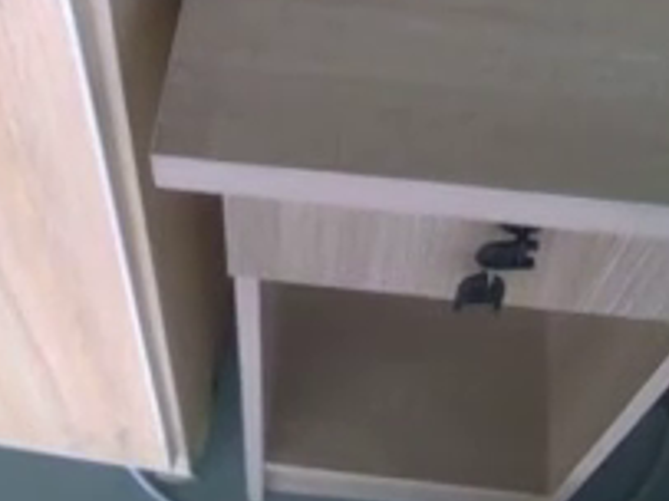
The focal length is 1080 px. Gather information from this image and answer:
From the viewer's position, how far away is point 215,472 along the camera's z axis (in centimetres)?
109.9

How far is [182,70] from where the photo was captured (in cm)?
48.6

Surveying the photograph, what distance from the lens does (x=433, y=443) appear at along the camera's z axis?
3.328 ft

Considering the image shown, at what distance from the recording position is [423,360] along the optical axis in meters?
1.047

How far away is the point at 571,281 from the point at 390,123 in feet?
0.477

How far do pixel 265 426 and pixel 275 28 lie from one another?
493mm

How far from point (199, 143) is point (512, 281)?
0.187 meters

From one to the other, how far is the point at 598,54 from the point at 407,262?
0.133m

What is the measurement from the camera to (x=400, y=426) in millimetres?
1018

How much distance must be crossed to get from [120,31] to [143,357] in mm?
339

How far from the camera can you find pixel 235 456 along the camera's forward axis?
3.632 feet

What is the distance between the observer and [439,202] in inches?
18.68

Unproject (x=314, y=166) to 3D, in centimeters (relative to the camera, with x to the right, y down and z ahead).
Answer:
(-0.9, -3.6, 46.6)

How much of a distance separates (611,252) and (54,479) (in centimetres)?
72.4

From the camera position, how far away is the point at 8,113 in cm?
51.9

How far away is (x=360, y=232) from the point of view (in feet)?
1.710

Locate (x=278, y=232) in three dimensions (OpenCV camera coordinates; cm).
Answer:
(-2.8, -0.9, 53.7)

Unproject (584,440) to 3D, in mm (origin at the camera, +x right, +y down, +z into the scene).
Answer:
(189, 143, 877)
